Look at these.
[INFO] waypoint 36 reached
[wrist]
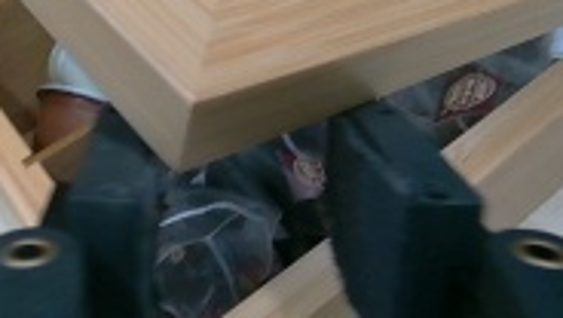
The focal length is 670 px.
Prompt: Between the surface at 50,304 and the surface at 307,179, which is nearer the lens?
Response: The surface at 50,304.

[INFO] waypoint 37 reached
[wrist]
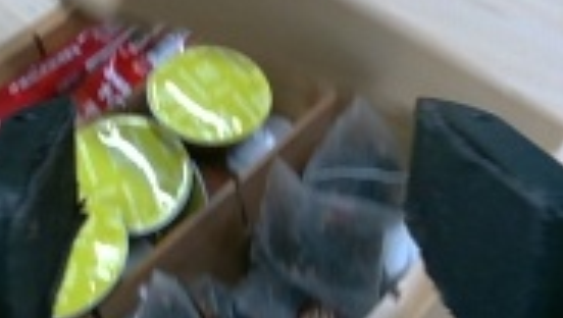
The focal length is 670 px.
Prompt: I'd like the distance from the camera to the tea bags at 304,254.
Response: Approximately 0.239m.

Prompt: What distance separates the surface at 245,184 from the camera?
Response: Approximately 0.254m.

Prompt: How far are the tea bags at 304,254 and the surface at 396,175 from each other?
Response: Approximately 0.049m.

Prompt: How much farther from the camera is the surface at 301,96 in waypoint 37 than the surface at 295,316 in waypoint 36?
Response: 0.156m.

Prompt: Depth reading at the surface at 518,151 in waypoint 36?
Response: Approximately 0.183m.

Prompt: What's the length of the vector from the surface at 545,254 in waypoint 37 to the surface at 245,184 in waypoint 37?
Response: Approximately 0.185m.

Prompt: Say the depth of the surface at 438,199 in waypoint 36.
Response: Approximately 0.075m.

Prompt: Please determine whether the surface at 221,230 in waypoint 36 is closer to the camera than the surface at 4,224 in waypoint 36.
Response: Yes.

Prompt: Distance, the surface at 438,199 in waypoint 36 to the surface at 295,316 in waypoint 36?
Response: Approximately 0.084m.

